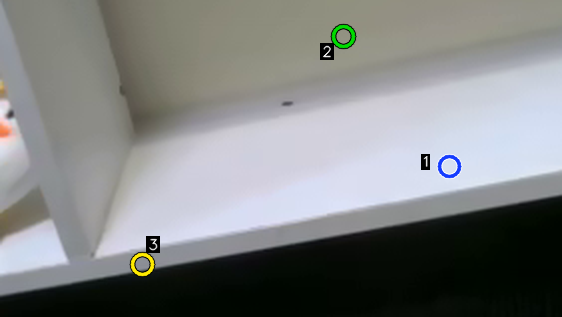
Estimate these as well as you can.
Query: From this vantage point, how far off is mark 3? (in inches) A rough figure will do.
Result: roughly 12 inches
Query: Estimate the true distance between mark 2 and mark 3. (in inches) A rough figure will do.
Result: roughly 10 inches
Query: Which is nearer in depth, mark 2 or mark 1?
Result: mark 1
